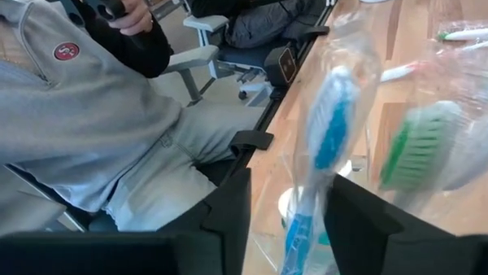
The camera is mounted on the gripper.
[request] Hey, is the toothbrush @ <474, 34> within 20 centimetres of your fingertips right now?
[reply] Nope
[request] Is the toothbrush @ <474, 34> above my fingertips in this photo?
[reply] Yep
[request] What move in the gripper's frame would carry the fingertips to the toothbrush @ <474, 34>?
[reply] Right 28.4 centimetres, up 5.7 centimetres and forward 29.0 centimetres
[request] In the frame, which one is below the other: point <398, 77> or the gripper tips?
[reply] The gripper tips
